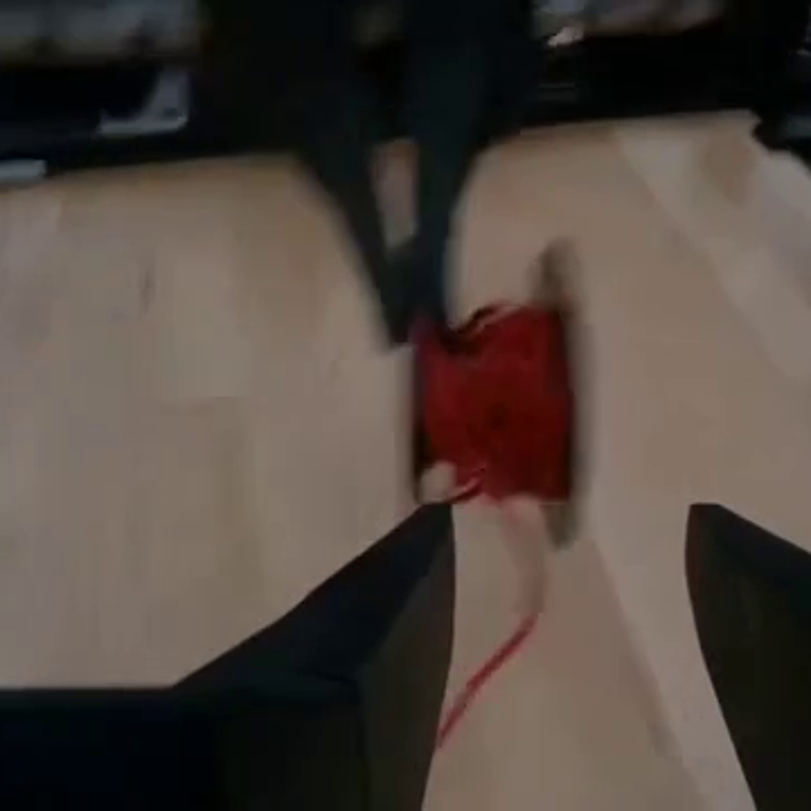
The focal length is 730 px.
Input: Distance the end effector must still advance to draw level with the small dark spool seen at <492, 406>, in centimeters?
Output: 3.6 cm.
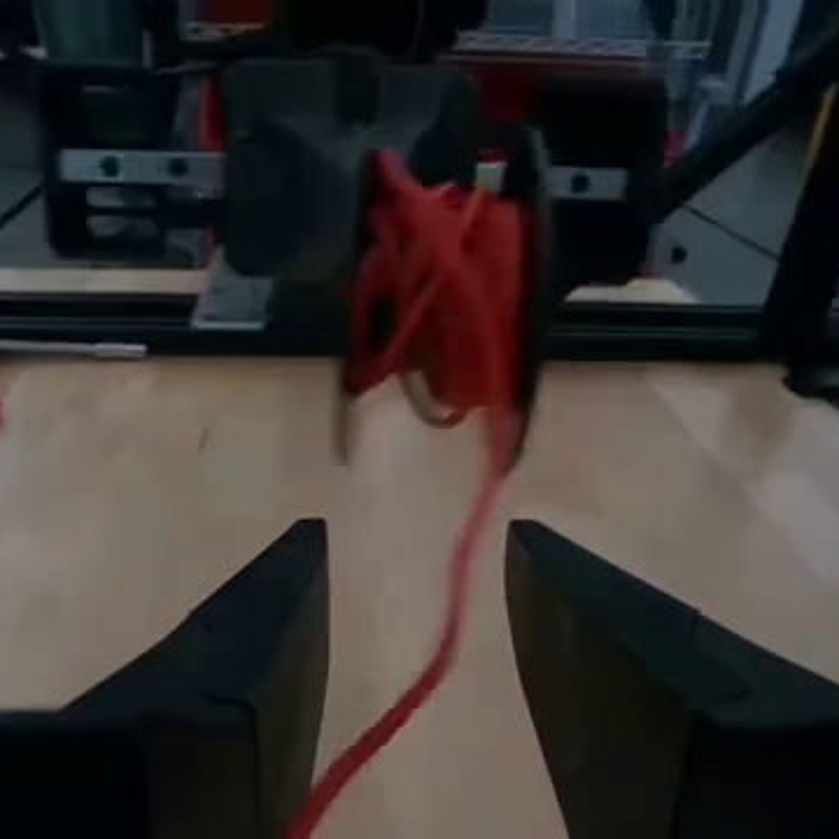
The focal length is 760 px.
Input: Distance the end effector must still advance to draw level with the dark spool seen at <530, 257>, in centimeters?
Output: 3.0 cm.
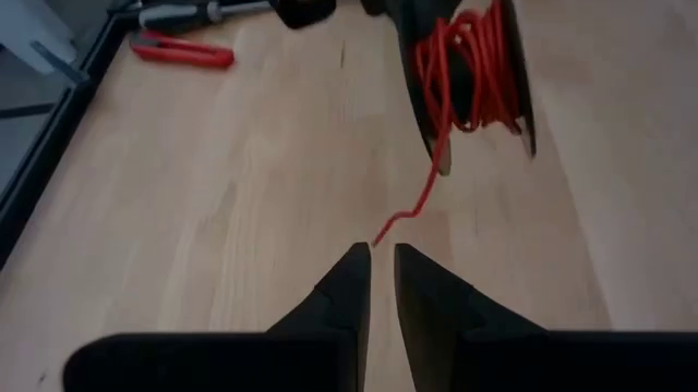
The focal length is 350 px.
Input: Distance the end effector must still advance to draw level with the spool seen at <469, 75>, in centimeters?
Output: 4.1 cm.
